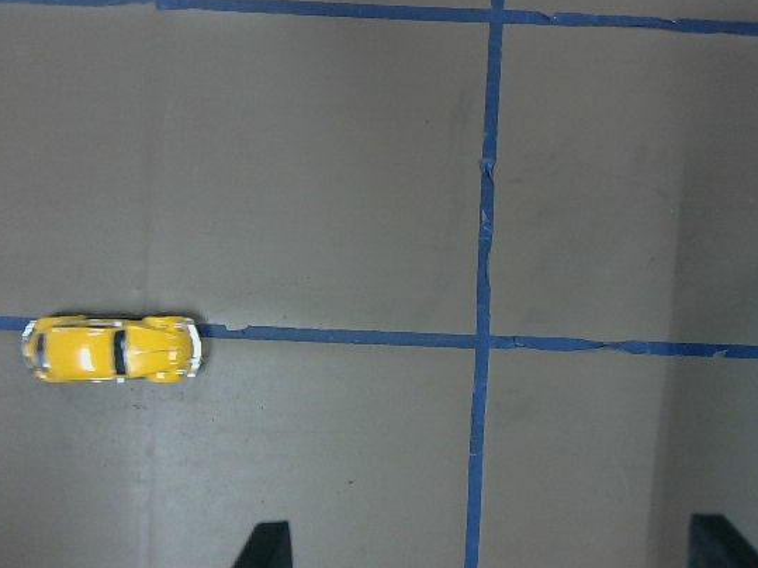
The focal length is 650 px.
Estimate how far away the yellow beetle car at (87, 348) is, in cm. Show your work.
True span ≈ 12.9 cm
Opposite edges: (23, 348), (201, 348)
Apparent span = 201 - 23 = 178 px
Distance = focal length × true span / apparent span = 650 × 12.9 / 178 = 47.1 cm
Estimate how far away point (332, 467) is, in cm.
49.2
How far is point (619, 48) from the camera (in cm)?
47.9
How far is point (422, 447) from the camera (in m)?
0.492
